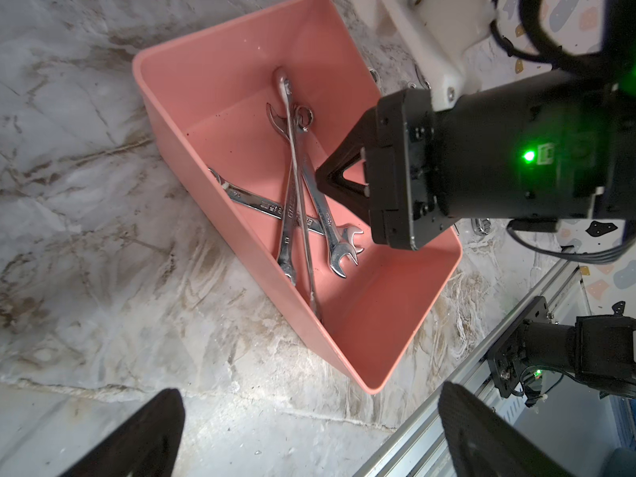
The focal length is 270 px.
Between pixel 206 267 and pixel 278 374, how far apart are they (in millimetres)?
107

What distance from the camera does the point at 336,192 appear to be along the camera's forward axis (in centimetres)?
19.1

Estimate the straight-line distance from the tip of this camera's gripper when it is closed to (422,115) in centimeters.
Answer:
11.8

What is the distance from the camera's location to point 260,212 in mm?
235

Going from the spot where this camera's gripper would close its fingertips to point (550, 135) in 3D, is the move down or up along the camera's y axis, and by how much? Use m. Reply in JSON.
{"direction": "up", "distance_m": 0.086}

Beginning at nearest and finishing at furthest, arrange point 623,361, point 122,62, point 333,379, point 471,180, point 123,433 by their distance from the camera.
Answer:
point 123,433
point 471,180
point 122,62
point 333,379
point 623,361

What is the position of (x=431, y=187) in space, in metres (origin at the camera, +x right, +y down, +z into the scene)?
(0.051, -0.022, 0.124)

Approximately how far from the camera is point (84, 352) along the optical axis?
0.17 meters

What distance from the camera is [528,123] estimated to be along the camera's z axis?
98 millimetres

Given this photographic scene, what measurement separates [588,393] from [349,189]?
28.89 inches

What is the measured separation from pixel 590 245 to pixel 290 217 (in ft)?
2.25

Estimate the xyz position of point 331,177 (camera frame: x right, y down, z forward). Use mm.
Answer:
(9, -40, 190)

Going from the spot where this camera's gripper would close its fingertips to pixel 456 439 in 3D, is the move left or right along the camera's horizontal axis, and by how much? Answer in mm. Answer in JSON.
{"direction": "right", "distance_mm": 45}

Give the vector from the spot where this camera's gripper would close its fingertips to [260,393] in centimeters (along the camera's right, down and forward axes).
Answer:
(-4.7, 6.8, 12.7)

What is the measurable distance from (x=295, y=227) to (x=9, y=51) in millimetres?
215

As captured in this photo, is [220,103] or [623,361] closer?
[220,103]

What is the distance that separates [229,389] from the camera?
0.21 m

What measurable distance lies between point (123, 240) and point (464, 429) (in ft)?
0.71

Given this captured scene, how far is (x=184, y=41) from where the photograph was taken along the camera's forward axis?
0.14 metres

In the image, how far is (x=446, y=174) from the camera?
119mm

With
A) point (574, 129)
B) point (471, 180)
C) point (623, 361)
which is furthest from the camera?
point (623, 361)

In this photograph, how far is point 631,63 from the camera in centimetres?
8.2

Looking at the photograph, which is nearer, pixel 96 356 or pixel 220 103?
pixel 96 356

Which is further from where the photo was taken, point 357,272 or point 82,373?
point 357,272

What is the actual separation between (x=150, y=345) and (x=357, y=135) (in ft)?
0.62

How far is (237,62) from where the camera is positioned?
0.624ft

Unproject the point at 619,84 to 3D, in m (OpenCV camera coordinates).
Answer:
(0.092, -0.044, 0.085)
